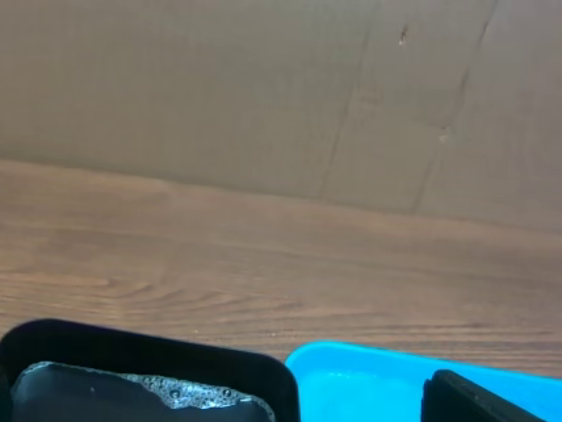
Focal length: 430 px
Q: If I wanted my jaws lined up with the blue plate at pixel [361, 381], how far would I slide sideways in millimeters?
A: 111 millimetres to the right.
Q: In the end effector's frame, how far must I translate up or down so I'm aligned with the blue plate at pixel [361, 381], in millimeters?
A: 172 millimetres down.
